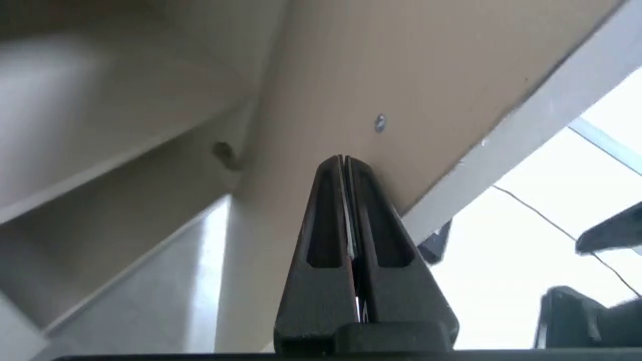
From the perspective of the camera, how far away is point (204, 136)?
648 mm

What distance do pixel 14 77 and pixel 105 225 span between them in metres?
0.28

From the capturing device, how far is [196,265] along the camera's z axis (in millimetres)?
716

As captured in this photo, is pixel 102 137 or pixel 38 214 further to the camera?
pixel 38 214

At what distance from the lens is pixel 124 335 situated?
1.921 feet

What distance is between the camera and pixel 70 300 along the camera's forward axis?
0.48 meters

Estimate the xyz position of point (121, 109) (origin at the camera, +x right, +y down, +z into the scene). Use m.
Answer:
(-0.246, -0.095, 0.403)

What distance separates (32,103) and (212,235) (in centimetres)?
45.8

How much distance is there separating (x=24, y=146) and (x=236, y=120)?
303 mm

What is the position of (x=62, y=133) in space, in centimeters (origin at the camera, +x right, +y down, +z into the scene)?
(-28.0, -5.7, 35.1)

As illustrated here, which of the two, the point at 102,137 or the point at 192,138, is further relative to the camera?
the point at 192,138

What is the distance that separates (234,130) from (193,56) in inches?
5.51

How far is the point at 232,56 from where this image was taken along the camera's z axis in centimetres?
51.4

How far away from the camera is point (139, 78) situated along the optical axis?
44.4 centimetres

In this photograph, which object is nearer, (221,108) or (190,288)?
(221,108)

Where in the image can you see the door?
(421,90)

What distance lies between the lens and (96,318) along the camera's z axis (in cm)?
58.0

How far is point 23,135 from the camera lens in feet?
1.09
